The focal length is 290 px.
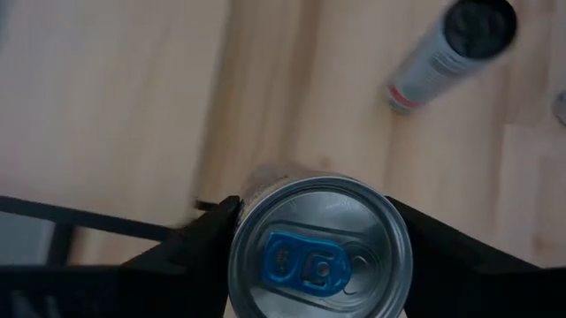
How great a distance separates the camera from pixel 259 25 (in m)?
0.39

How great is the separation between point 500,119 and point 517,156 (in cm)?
5.1

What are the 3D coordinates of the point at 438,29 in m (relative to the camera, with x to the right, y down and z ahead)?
(0.120, -0.103, 0.222)

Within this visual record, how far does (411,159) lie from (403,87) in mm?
100

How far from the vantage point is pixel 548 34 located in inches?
14.47

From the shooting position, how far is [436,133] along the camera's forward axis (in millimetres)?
363

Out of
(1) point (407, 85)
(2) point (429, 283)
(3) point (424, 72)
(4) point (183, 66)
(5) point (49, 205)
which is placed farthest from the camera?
(1) point (407, 85)

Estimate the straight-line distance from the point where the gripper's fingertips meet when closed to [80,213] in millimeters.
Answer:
171

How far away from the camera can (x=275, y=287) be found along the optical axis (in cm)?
7.7

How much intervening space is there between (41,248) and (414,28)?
564 millimetres

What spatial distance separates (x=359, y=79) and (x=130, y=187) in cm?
29.6

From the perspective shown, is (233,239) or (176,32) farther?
(176,32)

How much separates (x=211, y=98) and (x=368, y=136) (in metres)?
0.21

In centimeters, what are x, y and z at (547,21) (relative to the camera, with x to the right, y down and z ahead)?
(34.2, -18.2, 36.9)

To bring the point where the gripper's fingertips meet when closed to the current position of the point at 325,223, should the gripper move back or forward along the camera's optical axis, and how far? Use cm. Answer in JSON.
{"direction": "back", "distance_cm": 2.9}

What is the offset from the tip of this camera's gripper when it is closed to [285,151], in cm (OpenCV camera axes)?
(-1.0, -3.2, 26.2)

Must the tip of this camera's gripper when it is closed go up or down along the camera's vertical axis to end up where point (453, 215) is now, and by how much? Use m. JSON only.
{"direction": "down", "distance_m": 0.047}

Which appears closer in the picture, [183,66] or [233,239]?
[233,239]

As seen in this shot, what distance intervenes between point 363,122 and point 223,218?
0.32 meters

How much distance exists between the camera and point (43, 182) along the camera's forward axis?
22.9cm

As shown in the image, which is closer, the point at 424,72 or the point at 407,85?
the point at 424,72

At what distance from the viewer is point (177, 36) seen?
237 mm

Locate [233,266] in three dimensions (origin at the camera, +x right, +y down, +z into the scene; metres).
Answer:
(-0.014, 0.029, 0.078)

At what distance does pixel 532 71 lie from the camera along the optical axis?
1.195 feet

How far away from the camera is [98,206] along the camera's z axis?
0.23m

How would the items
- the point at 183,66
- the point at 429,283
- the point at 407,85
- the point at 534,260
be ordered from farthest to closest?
the point at 534,260, the point at 407,85, the point at 183,66, the point at 429,283

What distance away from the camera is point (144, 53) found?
0.778 ft
